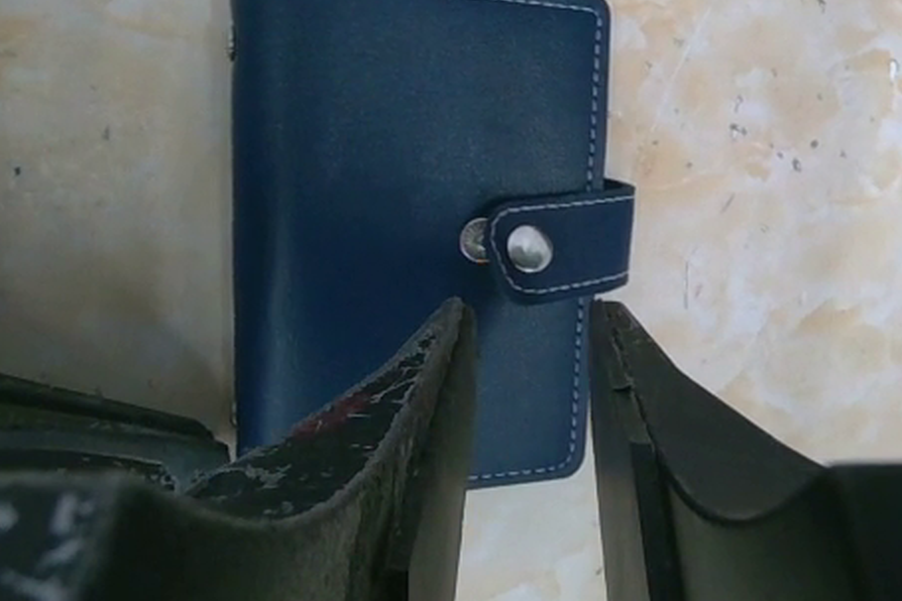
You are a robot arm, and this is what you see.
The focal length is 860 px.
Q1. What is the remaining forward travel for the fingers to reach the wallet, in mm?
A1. 30

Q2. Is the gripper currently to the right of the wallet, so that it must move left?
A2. Yes.

